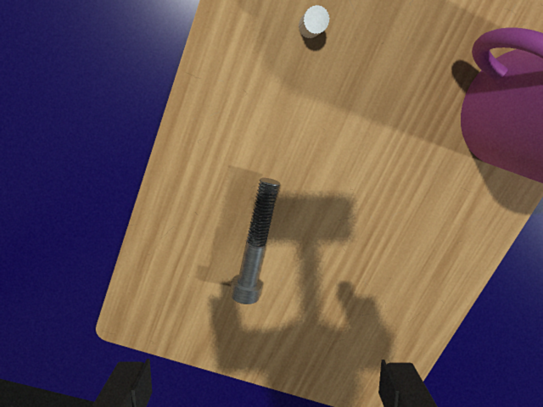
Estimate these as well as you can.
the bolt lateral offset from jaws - 0.9 cm to the left
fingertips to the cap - 2.9 cm to the right, 14.0 cm up, 14.1 cm forward
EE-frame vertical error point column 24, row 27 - 14.1 cm up
